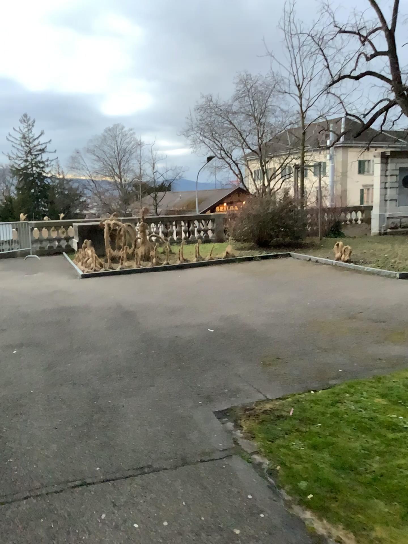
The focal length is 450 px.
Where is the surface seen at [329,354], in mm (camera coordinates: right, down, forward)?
(1165, 820, 4176)

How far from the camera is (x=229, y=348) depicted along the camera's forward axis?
445 centimetres

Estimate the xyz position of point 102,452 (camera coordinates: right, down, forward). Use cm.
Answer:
(-60, 111, 269)

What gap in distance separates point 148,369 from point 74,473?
58.9 inches

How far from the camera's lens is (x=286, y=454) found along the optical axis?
8.57 feet

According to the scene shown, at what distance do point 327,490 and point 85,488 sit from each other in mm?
1243

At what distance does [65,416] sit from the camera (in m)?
3.13

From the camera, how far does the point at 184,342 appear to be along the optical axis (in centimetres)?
468

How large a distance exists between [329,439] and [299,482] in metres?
0.46

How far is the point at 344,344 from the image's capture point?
443cm

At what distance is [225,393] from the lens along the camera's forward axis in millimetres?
3475

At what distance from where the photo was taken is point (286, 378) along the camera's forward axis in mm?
3709

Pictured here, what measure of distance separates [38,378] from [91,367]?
0.45 metres

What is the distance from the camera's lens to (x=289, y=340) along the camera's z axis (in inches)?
183

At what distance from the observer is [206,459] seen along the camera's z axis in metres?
2.61

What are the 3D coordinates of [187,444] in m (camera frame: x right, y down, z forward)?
(-0.10, 1.09, 2.77)

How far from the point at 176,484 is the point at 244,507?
0.39 meters
